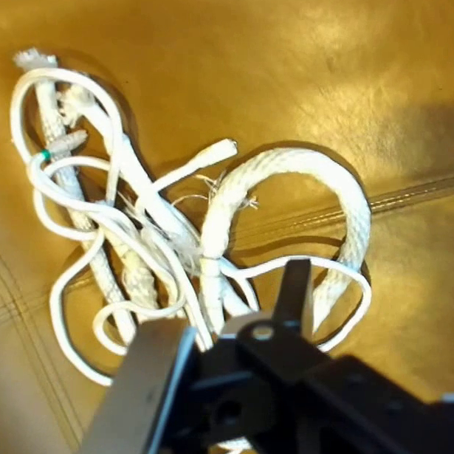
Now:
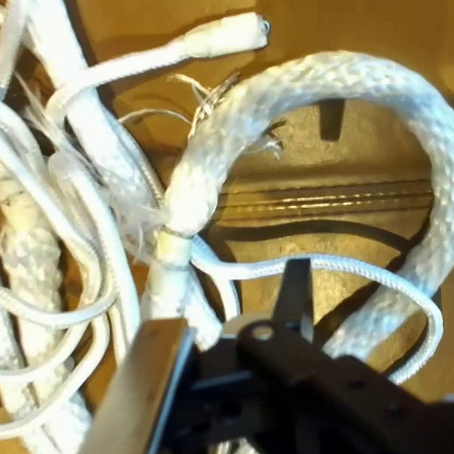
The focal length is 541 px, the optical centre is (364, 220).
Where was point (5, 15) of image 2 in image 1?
[110, 166]
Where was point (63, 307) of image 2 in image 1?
[159, 307]
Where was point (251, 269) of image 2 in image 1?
[256, 270]
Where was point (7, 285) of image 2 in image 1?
[129, 300]
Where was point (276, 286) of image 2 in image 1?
[271, 278]
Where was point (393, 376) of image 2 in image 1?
[349, 320]
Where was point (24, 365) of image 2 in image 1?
hidden
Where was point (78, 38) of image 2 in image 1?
[144, 169]
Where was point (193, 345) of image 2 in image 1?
on the gripper
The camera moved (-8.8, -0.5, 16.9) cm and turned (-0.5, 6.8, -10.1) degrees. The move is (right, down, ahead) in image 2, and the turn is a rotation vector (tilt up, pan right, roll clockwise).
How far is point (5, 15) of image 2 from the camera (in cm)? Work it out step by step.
In image 1: (110, 166)
Lens distortion: small
Without the rotation = (110, 166) rotated by (0.5, -6.8, 10.1) degrees = (42, 105)
Shift in y = 105 - 15 = 90 px
Pixels from centre = 105 - 220 = -115 px
Depth = (focal length × move down - pixels from centre × move ahead) / shift = (541 × (-0.5) - (-115) × 16.9) / 90 = (-270.5 - (-1943.5)) / 90 = 1673 / 90 = 18.6 cm
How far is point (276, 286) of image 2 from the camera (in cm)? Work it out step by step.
In image 1: (271, 278)
Lens distortion: small
Without the rotation = (271, 278) rotated by (0.5, -6.8, 10.1) degrees = (195, 251)
Shift in x = 195 - 276 = -81 px
Pixels from centre = 195 - 364 = -169 px
Depth = (focal length × move right - pixels from centre × move ahead) / shift = (541 × (-8.8) - (-169) × 16.9) / (-81) = (-4760.8 - (-2856.1)) / (-81) = -1904.7 / (-81) = 23.5 cm
